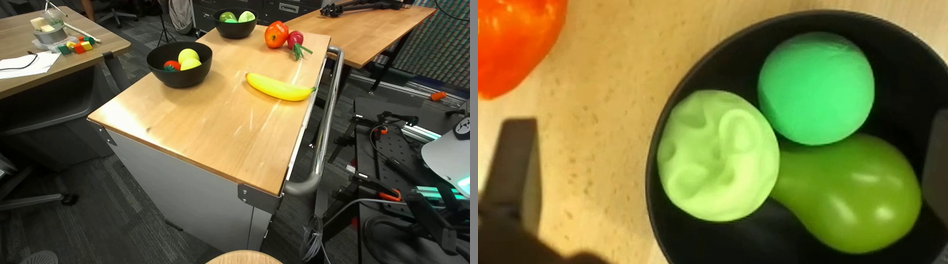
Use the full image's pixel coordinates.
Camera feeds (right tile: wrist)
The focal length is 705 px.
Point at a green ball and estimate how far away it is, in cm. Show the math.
Pixel: (817, 86)
Edges: (757, 88), (874, 88)
Size in the image = 874 - 757 = 117 px
Actual size: about 5.6 cm
Distance from the camera = focal length * actual size / size in the image = 705 * 5.6 / 117 = 33.7 cm
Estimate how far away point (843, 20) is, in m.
0.33
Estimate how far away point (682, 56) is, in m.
0.40
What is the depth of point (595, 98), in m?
0.41
